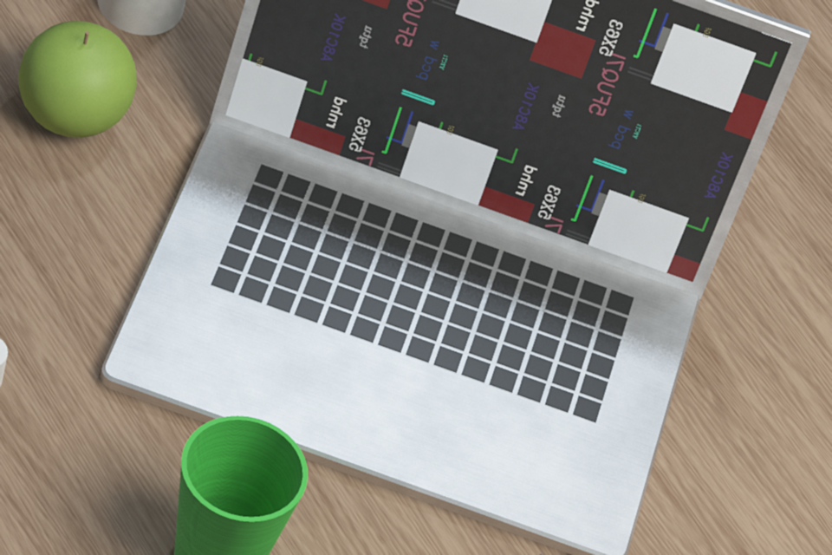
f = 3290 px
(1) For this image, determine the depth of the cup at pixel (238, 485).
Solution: 199 centimetres
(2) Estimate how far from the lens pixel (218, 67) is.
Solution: 225 centimetres
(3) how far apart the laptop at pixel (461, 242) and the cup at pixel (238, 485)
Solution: 28 centimetres
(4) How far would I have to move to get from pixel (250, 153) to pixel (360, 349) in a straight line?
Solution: 17 centimetres
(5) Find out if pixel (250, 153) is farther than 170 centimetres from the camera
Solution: Yes
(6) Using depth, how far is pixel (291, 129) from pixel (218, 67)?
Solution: 9 centimetres
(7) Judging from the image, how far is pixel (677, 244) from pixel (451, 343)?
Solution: 17 centimetres
